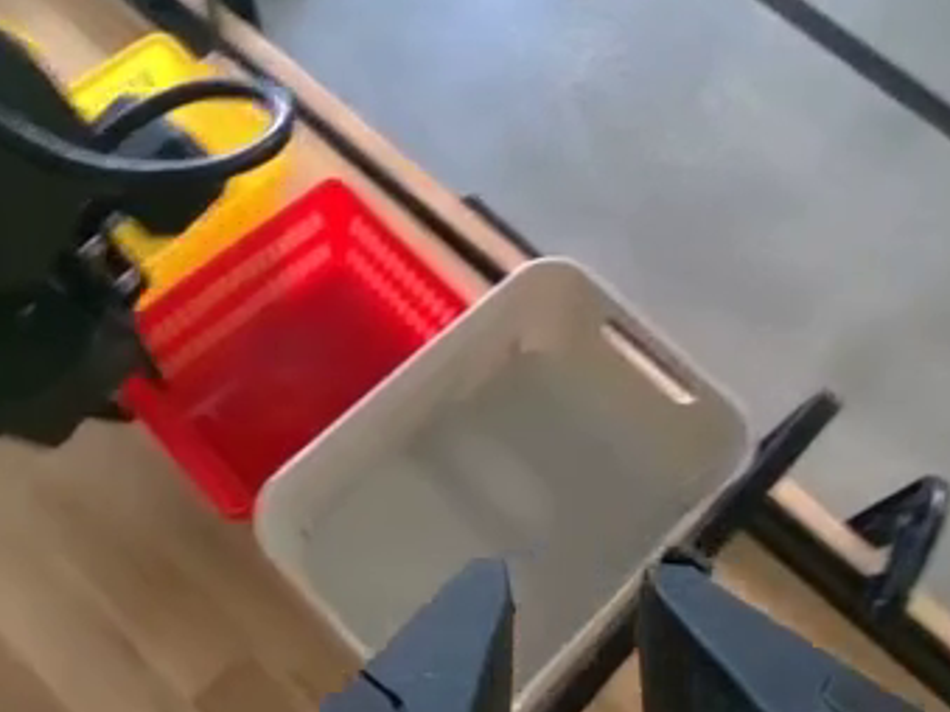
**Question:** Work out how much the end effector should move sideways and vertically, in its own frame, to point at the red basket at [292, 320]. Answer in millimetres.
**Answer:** left: 126, then down: 67

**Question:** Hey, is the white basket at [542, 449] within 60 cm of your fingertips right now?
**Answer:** yes

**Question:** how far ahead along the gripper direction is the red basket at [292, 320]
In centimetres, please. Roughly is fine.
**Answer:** 42

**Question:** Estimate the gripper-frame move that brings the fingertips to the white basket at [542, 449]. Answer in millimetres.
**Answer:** right: 17, then down: 123, then forward: 362

